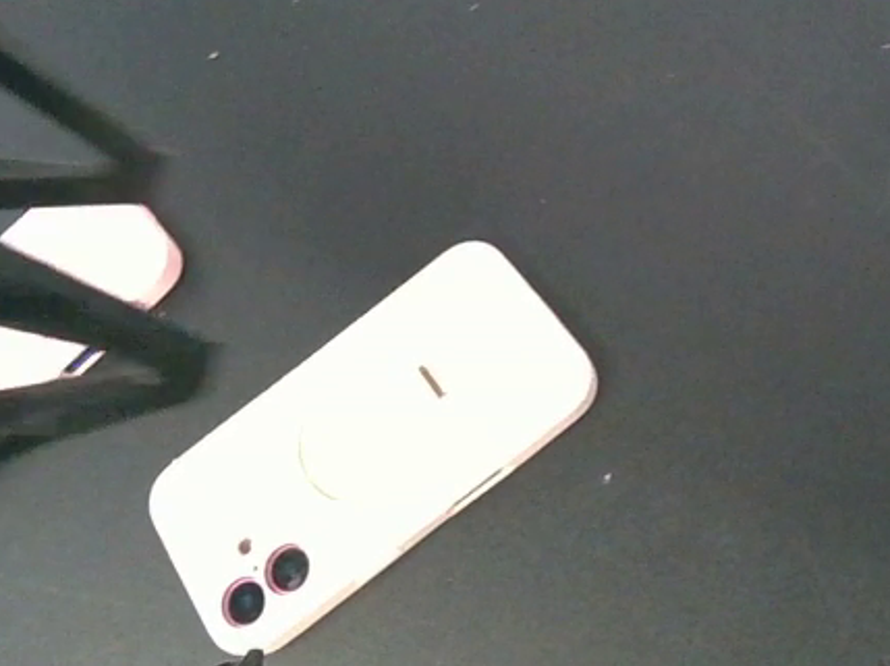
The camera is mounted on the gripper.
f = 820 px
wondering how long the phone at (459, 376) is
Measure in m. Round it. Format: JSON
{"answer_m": 0.15}
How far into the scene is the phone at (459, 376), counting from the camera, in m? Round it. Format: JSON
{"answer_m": 0.27}
